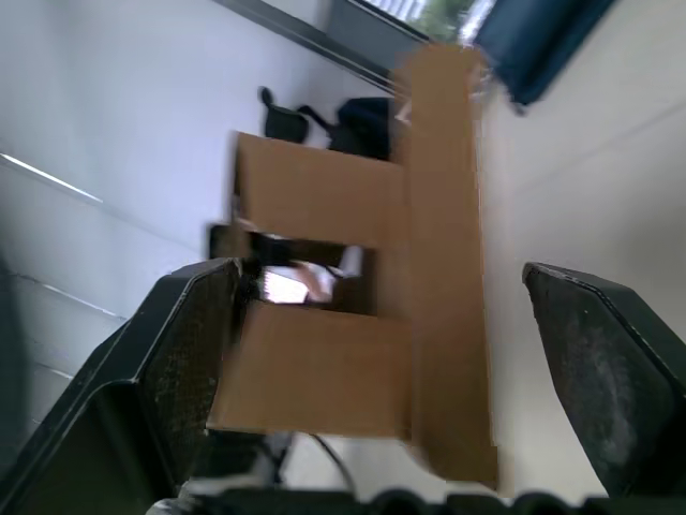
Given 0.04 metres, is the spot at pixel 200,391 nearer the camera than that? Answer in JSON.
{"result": false}
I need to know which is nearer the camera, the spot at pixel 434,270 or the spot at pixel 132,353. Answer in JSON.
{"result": "spot at pixel 132,353"}
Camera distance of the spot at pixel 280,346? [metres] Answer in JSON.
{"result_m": 0.12}
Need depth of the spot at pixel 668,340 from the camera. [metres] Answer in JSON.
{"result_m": 0.06}
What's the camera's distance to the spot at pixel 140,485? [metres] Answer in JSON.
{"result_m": 0.06}
